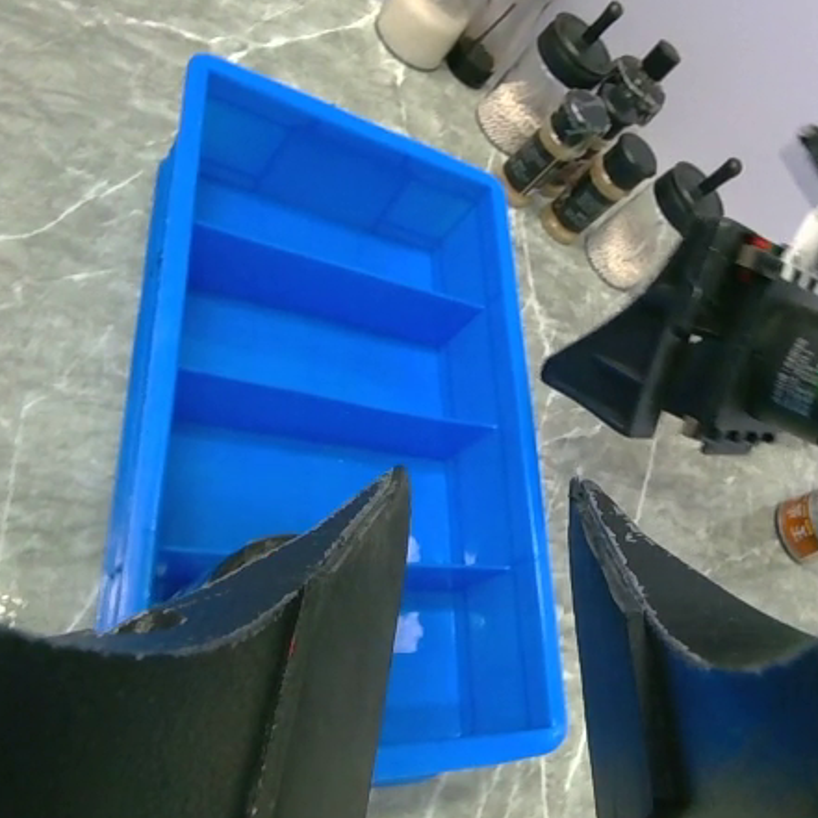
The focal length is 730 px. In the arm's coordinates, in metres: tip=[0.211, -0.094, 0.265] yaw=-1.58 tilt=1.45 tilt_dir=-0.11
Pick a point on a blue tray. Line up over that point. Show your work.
Blue tray: pixel (331, 336)
Spot straight below the gripper: (155, 670)
Error right in the image ≈ 0.051 m
Error up in the image ≈ 0.203 m
Image right, in the arm's axes = (cos(yaw), sin(yaw)) = (cos(-1.58), sin(-1.58)) = (-0.009, -1.000)
Image up, in the arm's axes = (-sin(yaw), cos(yaw)) = (1.000, -0.009)
Move = error right · image right + error up · image up = 0.051 · (-0.009, -1.000) + 0.203 · (1.000, -0.009) = (0.203, -0.053) m
New position = tip + move = (0.211, -0.094) + (0.203, -0.053) = (0.414, -0.147) m
Length of the move = √(0.203² + (-0.053)²) = 0.210 m
Lined up before moving (within 0.02 m)? 0.210 ≥ 0.02, so no
